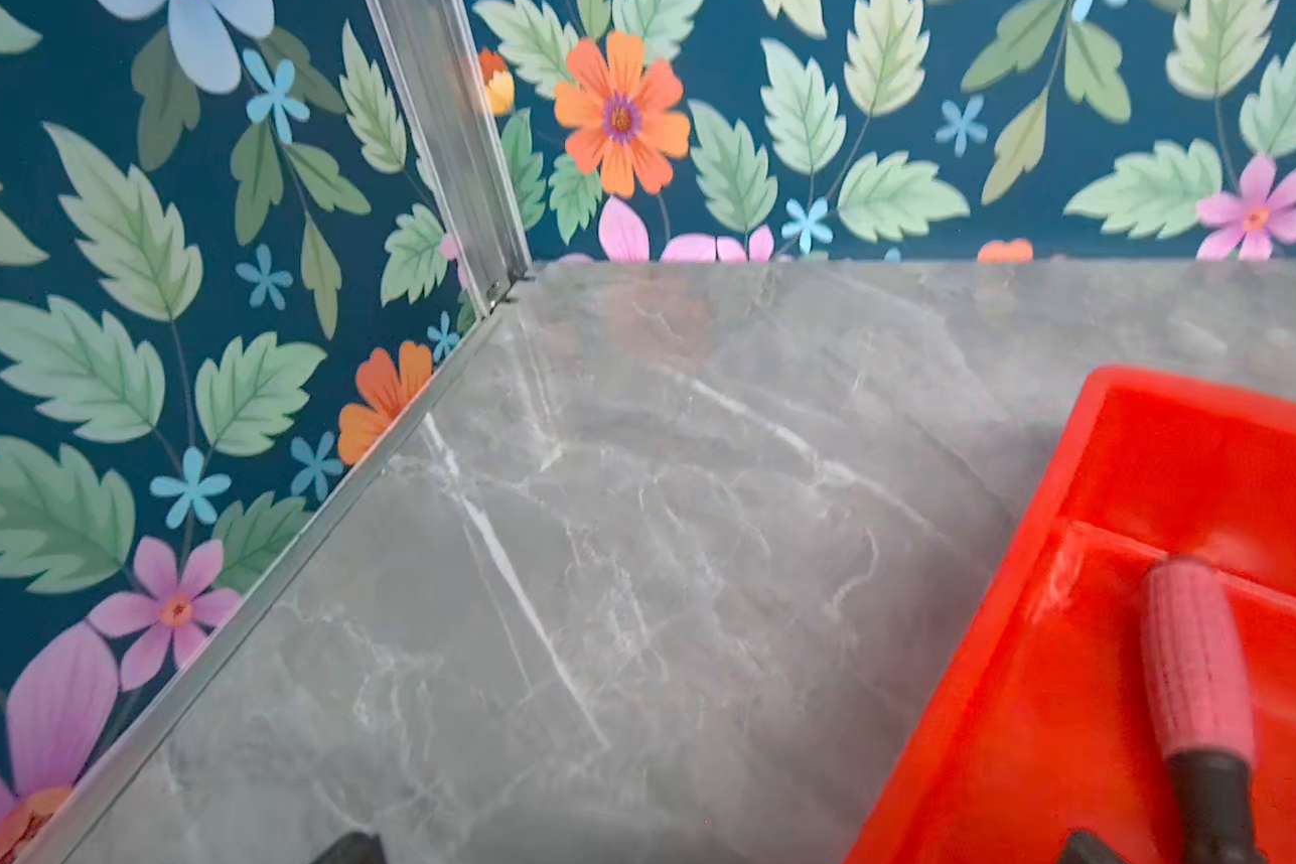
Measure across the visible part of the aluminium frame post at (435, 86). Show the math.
True size ≈ 5.5 cm
Edges: (398, 98), (480, 74)
Size in the image = √((480 − 398)² + (98 − 74)²) = 85 px
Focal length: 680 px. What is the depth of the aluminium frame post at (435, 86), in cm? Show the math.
Distance = focal length × true size ÷ size in the image = 680 × 5.5 ÷ 85 = 44.0 cm
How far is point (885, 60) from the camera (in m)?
0.393
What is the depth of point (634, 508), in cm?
28.4
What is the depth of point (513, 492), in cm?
30.0
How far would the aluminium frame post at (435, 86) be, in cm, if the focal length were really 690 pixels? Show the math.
Distance = focal length × true size ÷ size in the image = 690 × 5.5 ÷ 85 = 44.6 cm
